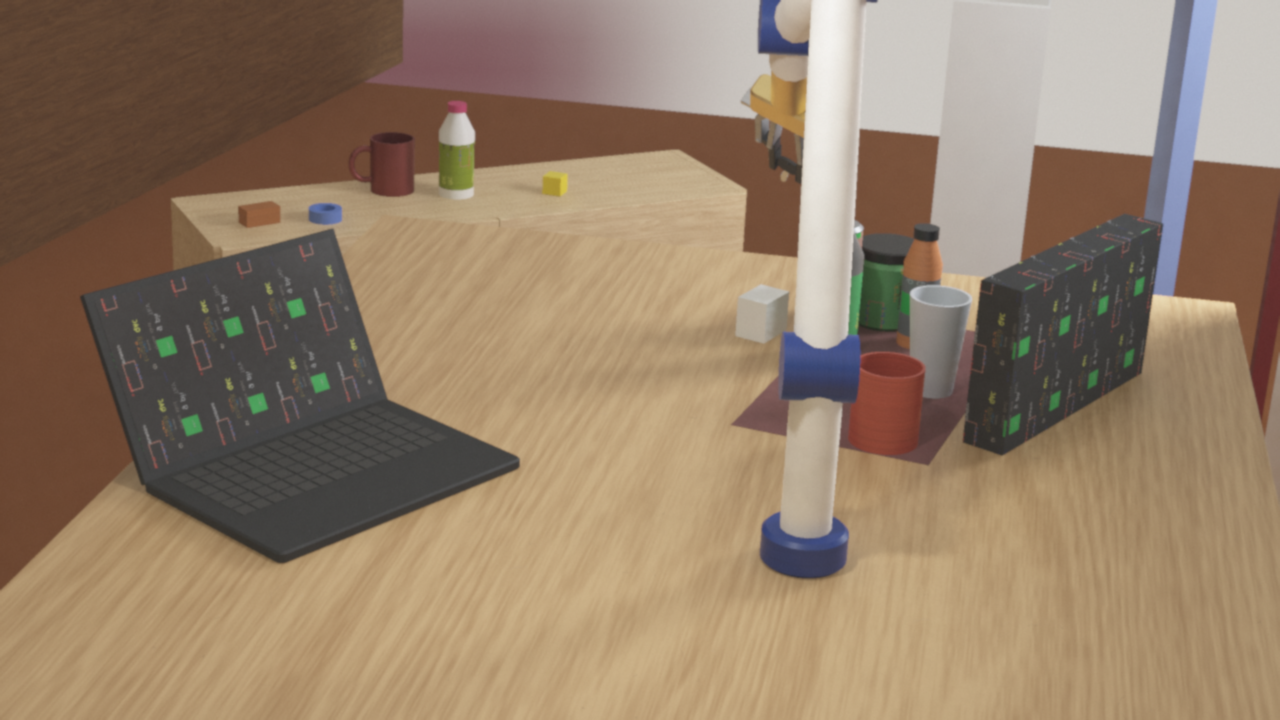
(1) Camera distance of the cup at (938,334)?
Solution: 2.28 m.
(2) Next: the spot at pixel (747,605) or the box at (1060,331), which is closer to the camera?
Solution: The spot at pixel (747,605).
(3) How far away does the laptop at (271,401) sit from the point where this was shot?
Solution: 2.12 m.
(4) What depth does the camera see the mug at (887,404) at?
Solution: 2.15 m.
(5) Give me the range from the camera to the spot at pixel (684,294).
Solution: 2.60 m.
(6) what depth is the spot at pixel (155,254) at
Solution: 5.40 m.
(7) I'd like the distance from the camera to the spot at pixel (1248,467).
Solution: 2.18 m.
